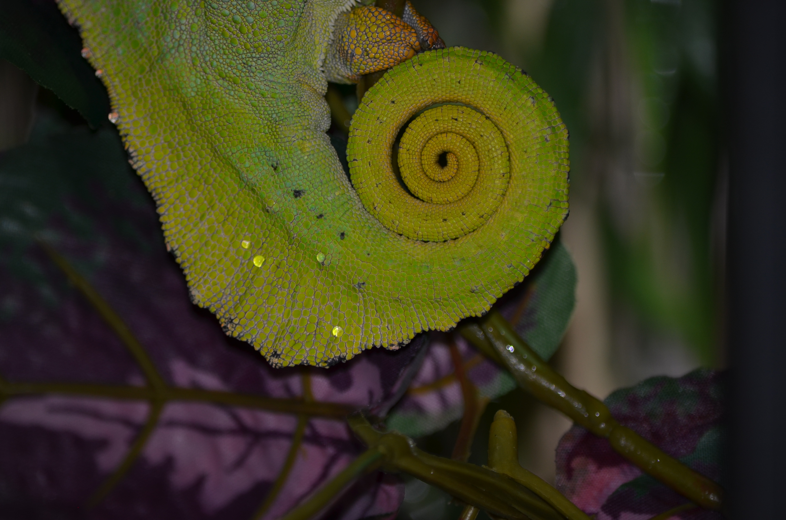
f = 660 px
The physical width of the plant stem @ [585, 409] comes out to 0.006 m.
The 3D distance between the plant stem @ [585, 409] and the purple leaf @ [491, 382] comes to 0.021 m.
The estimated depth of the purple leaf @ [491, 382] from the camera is 0.137 m.
